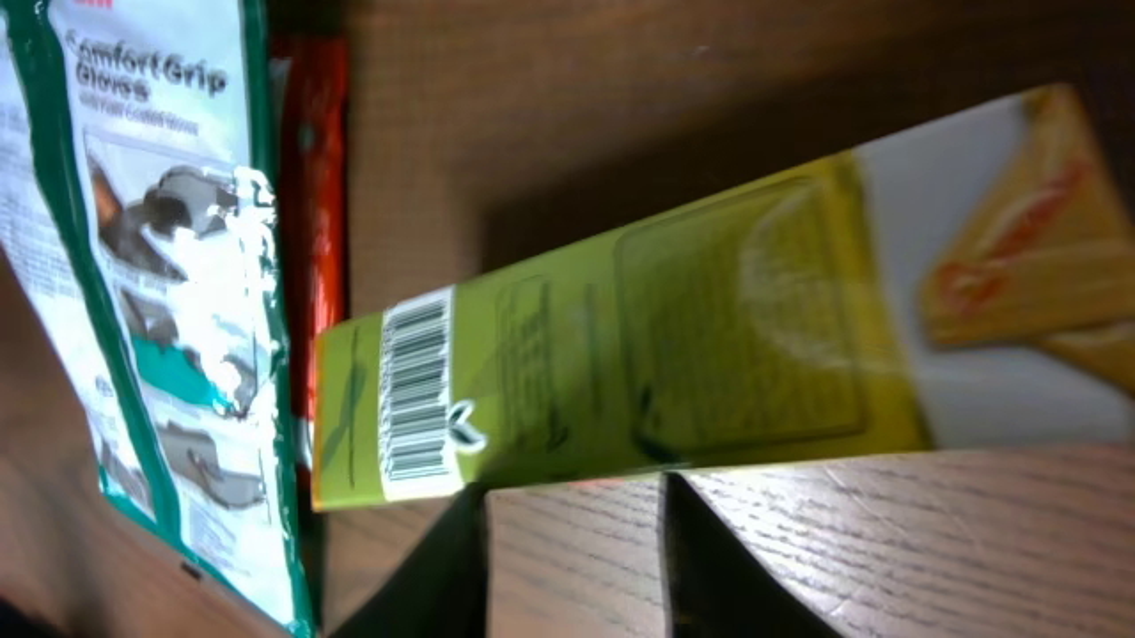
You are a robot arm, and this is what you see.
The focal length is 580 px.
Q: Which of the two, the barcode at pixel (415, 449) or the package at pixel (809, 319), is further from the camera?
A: The barcode
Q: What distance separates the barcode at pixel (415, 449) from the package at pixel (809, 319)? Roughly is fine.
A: Approximately 8 cm
